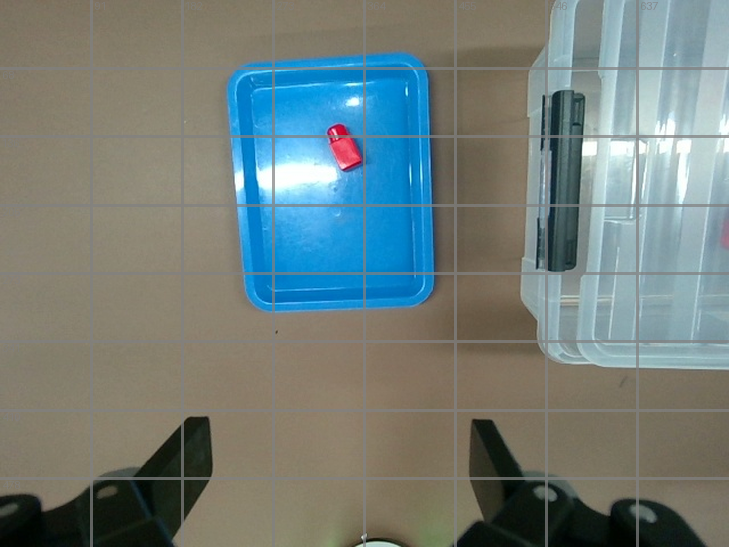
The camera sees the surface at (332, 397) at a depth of 67.4 centimeters.
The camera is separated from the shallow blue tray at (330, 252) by 63.7 centimeters.
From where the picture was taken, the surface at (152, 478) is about 11.4 centimeters away.
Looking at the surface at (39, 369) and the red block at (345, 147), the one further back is the surface at (39, 369).
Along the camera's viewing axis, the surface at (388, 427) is 67.9 centimeters out.
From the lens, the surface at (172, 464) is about 12.3 centimeters away.
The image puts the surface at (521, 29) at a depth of 57.7 centimeters.
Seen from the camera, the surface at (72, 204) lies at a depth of 63.9 centimeters.
